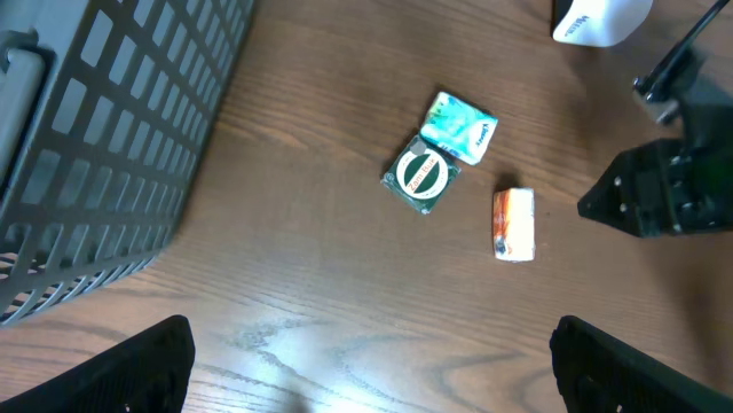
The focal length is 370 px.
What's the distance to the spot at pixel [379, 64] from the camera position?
about 43.5 centimeters
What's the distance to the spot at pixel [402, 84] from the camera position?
about 43.5 centimeters
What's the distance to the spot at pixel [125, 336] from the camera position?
about 38.7 centimeters
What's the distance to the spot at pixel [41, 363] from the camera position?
about 37.9 centimeters
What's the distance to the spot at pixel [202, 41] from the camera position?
about 29.7 centimeters
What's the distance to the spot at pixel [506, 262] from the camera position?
about 42.8 centimeters
